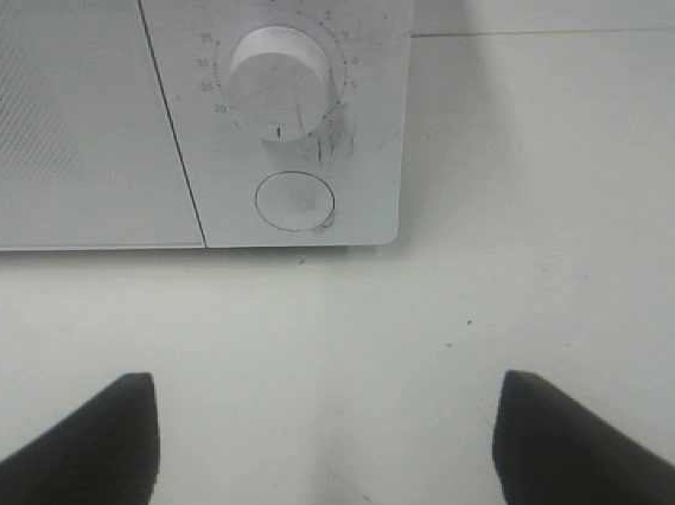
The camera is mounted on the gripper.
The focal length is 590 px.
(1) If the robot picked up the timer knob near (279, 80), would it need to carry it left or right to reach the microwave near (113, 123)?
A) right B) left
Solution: B)
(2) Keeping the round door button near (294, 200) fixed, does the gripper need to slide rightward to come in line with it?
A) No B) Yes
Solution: A)
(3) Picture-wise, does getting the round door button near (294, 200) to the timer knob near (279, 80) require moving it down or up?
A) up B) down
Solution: A)
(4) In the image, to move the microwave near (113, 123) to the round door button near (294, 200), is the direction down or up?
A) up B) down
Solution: B)
